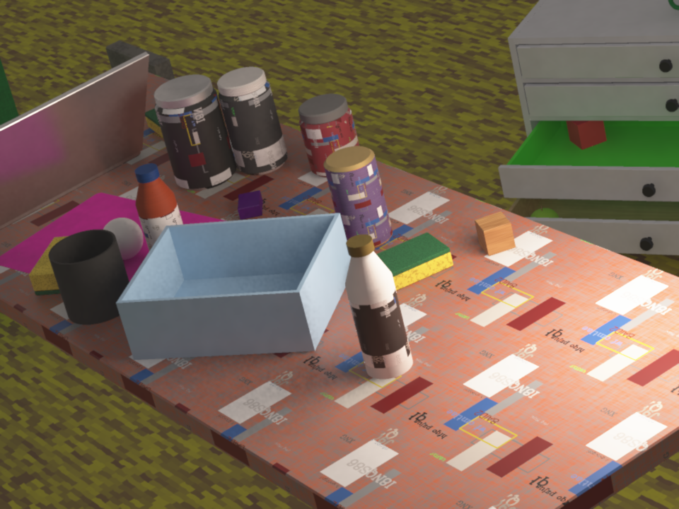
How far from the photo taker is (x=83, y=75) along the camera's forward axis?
19.758 ft

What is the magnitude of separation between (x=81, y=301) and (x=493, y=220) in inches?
20.97

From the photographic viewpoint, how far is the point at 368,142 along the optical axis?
5191mm

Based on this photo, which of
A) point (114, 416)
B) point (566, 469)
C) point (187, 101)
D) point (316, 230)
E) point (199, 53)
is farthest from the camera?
point (199, 53)

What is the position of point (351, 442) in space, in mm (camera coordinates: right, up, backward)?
(14, -207, -2278)

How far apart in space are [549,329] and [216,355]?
41.1 centimetres

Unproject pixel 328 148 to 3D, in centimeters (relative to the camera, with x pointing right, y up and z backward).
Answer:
(-1.5, 14.6, -284.4)

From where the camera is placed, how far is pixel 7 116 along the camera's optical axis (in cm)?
452.6

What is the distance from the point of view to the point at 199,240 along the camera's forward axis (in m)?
2.655

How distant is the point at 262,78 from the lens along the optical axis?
288.1cm

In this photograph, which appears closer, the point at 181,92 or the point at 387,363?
the point at 387,363

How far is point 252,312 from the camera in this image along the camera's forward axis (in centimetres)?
246.1

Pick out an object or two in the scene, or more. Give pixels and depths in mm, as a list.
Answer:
- can [358,194]: 2618 mm
- ball [126,236]: 2755 mm

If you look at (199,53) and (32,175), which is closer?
(32,175)

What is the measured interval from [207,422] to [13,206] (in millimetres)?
697

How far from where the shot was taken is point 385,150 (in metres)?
5.130

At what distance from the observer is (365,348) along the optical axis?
2.369 meters

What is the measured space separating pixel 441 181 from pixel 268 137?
2037 millimetres
